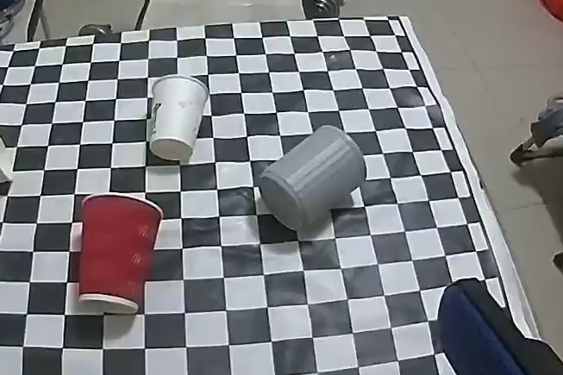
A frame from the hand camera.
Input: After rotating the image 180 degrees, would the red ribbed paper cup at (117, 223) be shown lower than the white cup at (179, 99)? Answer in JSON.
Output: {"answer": "no"}
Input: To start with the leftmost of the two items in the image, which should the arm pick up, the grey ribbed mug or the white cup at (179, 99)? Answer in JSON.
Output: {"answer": "the white cup"}
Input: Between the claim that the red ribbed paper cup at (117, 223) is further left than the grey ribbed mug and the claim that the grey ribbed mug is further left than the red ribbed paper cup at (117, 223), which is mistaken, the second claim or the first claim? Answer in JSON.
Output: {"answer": "the second claim"}
